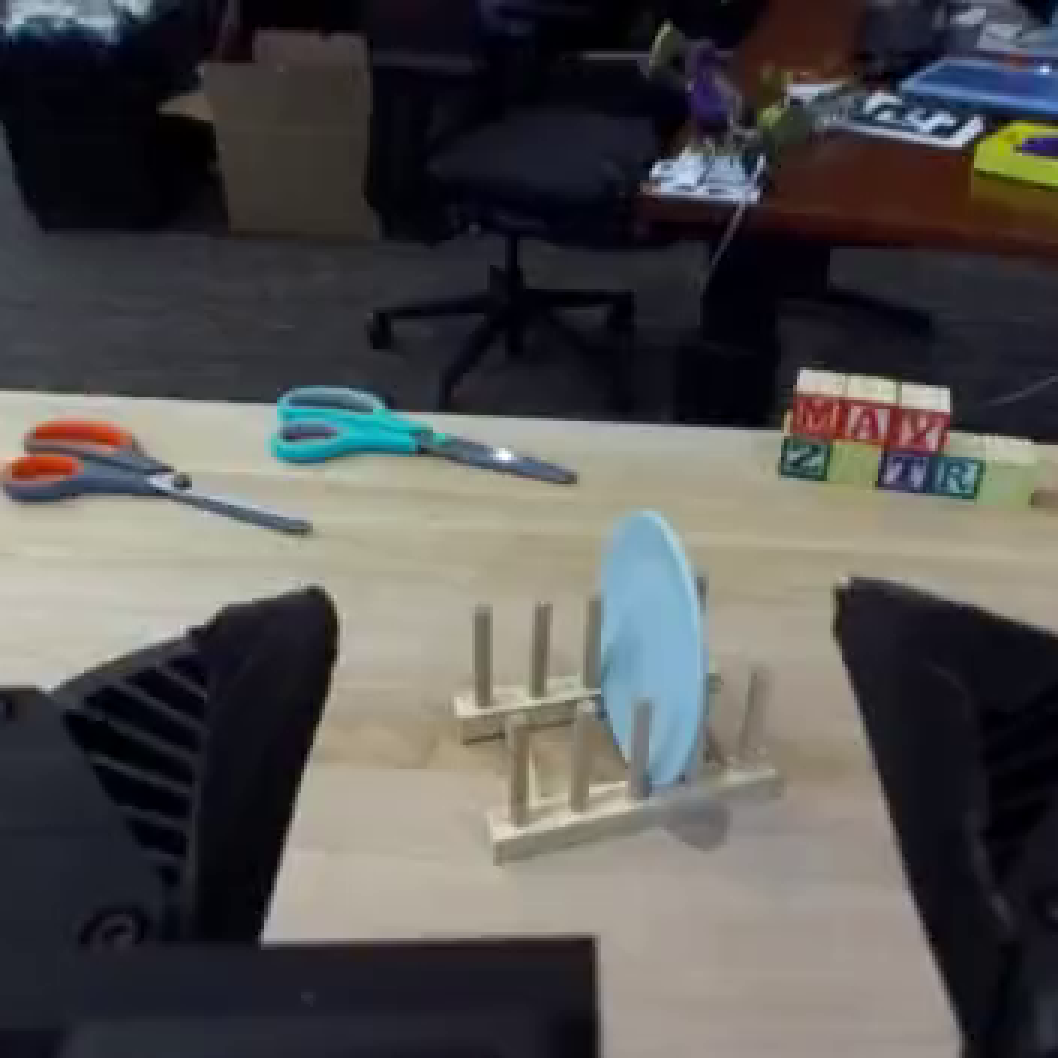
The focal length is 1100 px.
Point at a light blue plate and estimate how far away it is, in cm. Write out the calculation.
Pixel: (656, 617)
Edge pixels: (655, 515), (655, 785)
Span in the image = 785 - 515 = 270 px
Real span ≈ 11.2 cm
Depth = focal length · real span / span in the image = 1100 · 11.2 / 270 = 45.6 cm
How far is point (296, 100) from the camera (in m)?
3.095
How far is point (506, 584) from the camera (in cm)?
59.4
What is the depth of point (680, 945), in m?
0.423
